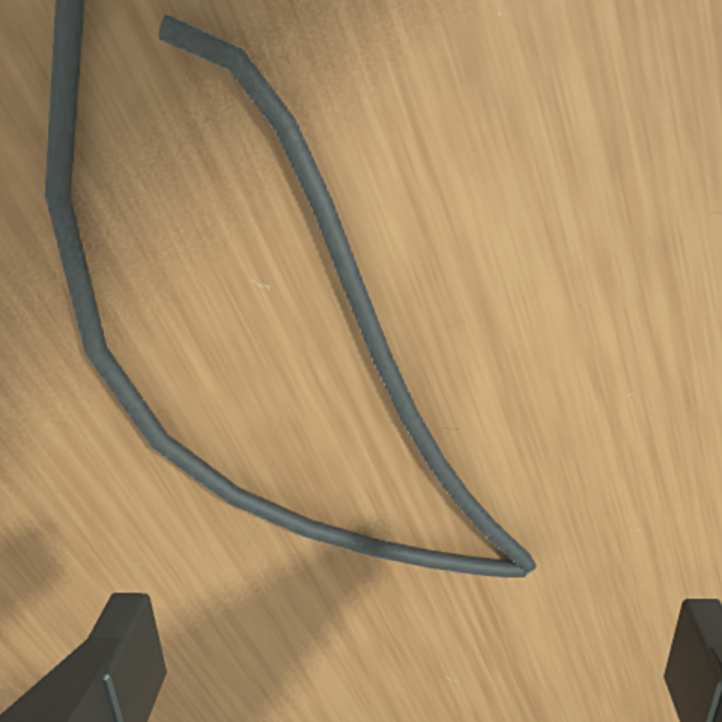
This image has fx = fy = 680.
1. Sideways adjustment for the surface at (173, 236) (centimetres)? A rough figure will do. Digits only. Positive means right.
-6
2. In 3D, how far are the fingertips from the surface at (151, 103) (centimetres)? A rough figure will do. Digits only.
12
3. Given the gripper's current pointing direction, how far ahead of the fingertips is the surface at (173, 236) (centimetres)? A rough figure will do. Digits only.
7
